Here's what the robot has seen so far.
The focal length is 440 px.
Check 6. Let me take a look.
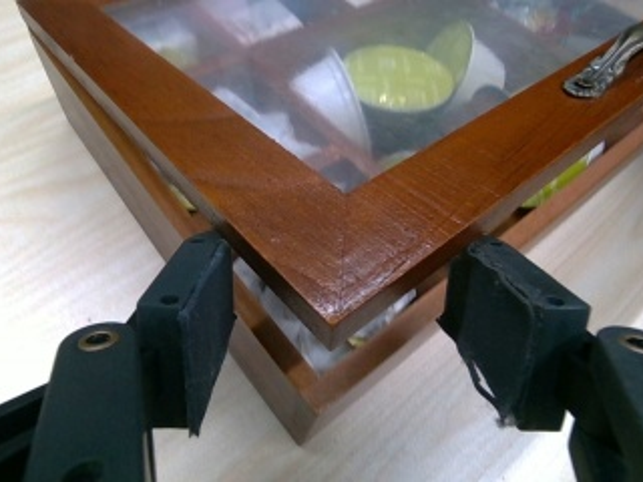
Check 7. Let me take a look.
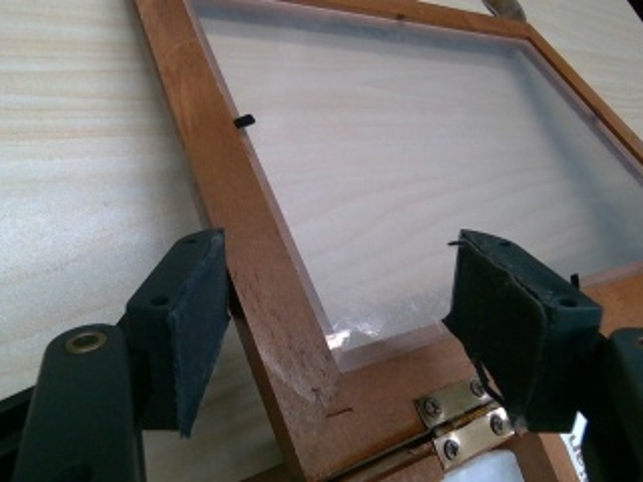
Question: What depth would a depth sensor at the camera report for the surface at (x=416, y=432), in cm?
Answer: 9.8 centimetres

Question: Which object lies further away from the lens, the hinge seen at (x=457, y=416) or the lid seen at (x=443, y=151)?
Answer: The lid

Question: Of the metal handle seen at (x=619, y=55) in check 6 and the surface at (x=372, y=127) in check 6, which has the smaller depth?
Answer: The metal handle seen at (x=619, y=55) in check 6

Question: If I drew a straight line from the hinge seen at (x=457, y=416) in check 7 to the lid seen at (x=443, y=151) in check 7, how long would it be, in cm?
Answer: 15.1 centimetres

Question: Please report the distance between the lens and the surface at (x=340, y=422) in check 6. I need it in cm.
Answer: 15.2 centimetres

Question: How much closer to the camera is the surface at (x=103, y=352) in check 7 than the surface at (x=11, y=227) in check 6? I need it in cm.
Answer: 11.6 centimetres

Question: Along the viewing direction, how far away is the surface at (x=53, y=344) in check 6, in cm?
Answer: 15.5 centimetres

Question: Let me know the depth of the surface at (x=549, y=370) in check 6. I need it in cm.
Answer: 7.1 centimetres

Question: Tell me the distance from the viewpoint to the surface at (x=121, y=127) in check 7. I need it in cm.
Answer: 14.8 centimetres

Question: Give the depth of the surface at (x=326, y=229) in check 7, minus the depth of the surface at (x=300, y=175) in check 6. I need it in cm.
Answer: 7.5 centimetres

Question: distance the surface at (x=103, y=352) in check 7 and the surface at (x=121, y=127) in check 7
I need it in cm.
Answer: 10.8 centimetres

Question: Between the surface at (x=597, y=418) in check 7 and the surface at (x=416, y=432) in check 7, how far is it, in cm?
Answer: 4.1 centimetres

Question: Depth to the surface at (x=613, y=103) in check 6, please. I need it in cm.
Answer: 11.9 centimetres

